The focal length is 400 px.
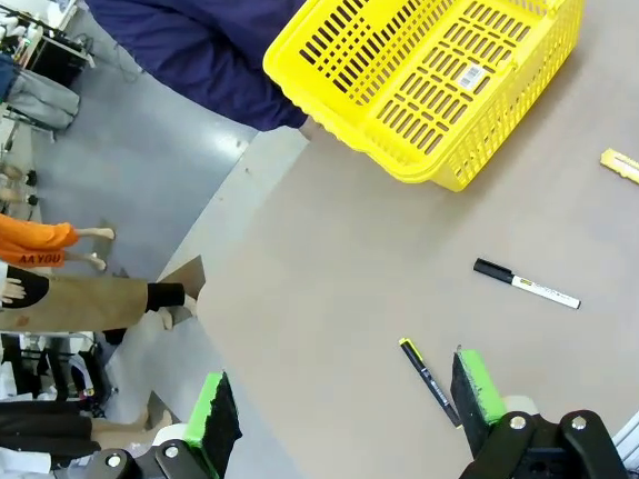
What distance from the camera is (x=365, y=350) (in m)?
0.517

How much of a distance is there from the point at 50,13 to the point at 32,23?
0.650 m

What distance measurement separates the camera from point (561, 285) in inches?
15.82

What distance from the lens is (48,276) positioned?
4.485ft

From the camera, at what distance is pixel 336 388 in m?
0.528

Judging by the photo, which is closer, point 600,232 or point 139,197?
point 600,232

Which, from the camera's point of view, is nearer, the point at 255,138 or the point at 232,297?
the point at 232,297

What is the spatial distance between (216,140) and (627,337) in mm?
2101

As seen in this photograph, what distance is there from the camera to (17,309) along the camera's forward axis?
1.188m

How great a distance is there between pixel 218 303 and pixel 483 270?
1.436 feet

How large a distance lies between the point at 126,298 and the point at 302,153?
4.568 ft

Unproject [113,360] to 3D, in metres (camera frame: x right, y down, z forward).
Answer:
(-1.335, 0.785, 2.304)

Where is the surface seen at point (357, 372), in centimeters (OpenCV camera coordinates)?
(5.1, 17.7, 51.6)

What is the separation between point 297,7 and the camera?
1.874ft

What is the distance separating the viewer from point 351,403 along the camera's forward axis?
0.511m

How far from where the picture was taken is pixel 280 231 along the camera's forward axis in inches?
24.64

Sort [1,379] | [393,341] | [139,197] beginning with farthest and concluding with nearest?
[139,197]
[1,379]
[393,341]

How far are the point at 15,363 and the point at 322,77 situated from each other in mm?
2483

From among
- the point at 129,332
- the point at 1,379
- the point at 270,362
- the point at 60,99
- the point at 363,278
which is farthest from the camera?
the point at 60,99

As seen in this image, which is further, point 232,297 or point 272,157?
point 272,157

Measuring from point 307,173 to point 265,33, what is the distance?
24.3 cm

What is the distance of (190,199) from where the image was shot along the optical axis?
2.142 m

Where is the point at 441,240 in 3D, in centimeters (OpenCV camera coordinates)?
(15.3, 0.1, 49.0)
